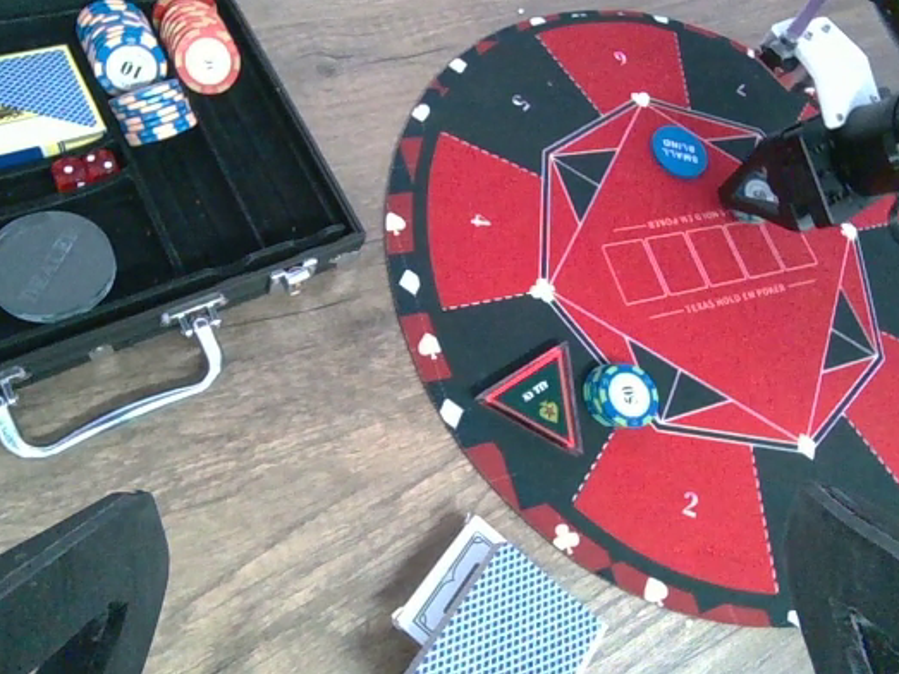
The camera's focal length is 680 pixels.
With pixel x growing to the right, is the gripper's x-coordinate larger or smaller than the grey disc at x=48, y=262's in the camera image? larger
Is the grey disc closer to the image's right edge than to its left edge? no
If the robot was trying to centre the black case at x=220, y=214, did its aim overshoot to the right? yes
